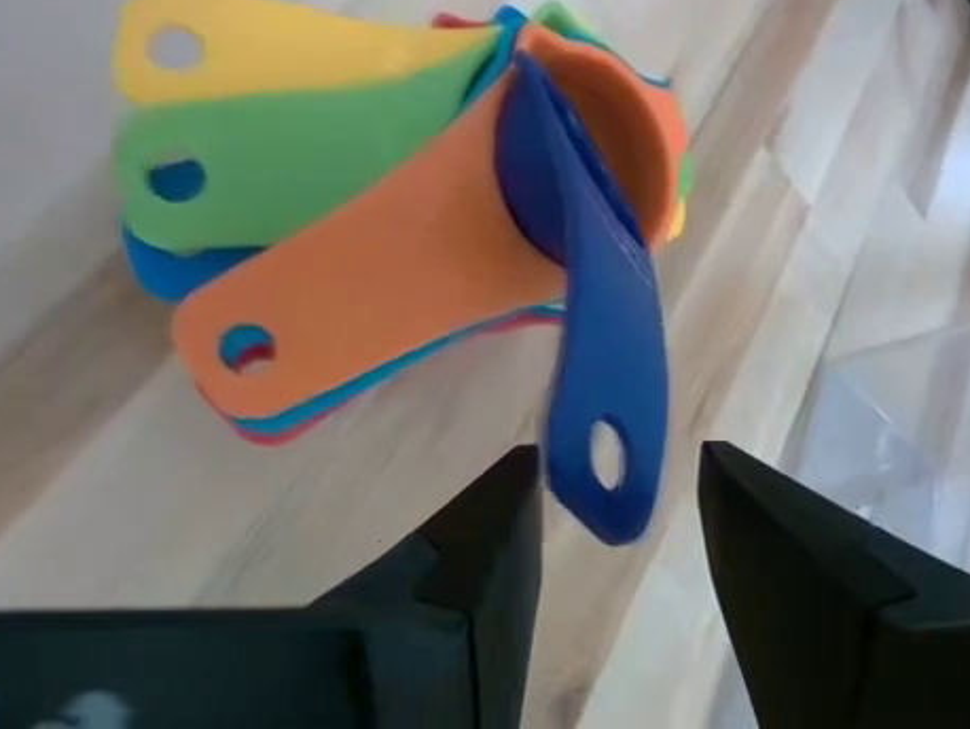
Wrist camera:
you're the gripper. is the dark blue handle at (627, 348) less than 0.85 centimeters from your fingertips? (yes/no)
No
